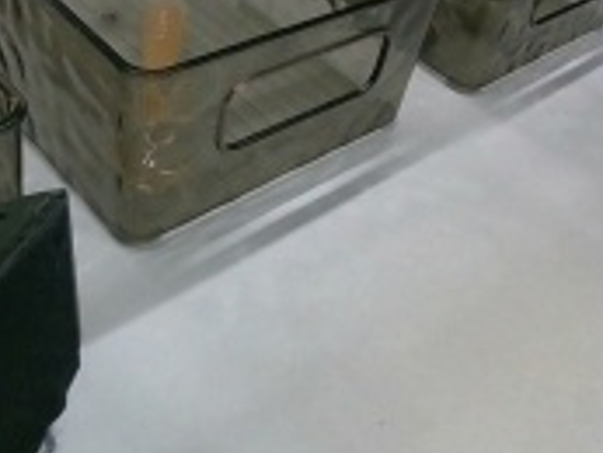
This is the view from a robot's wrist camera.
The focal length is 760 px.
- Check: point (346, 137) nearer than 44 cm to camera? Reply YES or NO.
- YES
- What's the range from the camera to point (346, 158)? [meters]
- 0.324 m.
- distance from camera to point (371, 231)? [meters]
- Looks like 0.296 m.
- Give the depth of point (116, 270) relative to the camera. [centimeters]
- 25.9 cm, roughly.
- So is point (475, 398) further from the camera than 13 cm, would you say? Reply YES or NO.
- YES
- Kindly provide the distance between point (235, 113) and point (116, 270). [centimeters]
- 10.0 cm or so.
